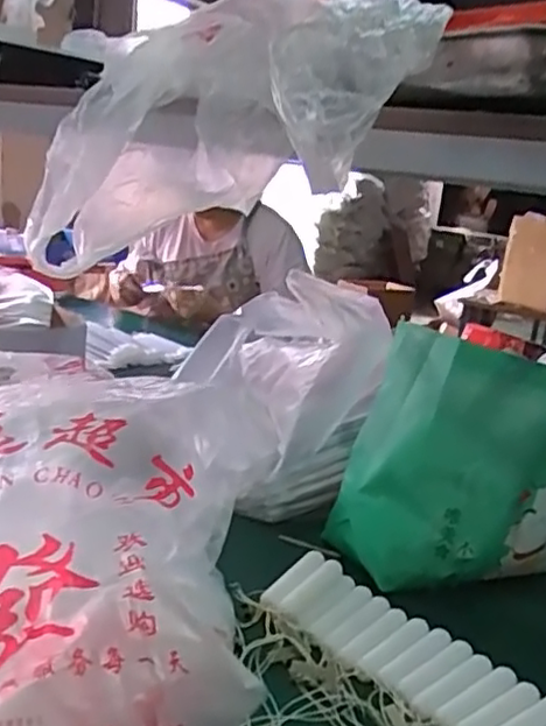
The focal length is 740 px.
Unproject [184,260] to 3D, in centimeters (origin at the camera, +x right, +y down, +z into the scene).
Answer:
(-21.4, -24.9, 179.9)

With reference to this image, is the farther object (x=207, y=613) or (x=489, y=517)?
(x=489, y=517)

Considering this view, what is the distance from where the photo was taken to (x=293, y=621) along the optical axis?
0.602m

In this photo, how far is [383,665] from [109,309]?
140.9 cm

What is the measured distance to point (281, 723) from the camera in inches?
20.16

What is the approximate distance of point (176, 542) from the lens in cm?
55.5

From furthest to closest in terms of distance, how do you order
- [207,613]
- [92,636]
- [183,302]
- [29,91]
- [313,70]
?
[183,302] > [29,91] > [207,613] > [313,70] > [92,636]

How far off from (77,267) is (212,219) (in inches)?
44.74

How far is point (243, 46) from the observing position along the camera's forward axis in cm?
53.6

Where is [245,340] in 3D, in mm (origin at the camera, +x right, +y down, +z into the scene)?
(-34, -27, 907)

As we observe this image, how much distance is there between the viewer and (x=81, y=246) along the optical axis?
63.8 cm

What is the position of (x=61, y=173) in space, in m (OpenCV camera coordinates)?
(-0.186, -0.167, 0.650)

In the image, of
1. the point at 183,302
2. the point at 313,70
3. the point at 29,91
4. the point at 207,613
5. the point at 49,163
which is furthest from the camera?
the point at 183,302

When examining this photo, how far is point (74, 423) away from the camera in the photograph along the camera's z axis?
50.9cm

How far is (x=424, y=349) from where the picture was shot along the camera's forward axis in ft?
2.336

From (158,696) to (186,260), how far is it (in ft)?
4.701

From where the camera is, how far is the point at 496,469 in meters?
0.646

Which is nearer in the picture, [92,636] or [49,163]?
[92,636]

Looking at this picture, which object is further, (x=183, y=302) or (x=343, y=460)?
(x=183, y=302)

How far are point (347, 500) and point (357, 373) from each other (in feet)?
0.648

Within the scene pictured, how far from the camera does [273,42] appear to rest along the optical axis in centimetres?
50.7

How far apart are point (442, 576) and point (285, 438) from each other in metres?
0.211

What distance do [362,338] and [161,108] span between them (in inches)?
14.82
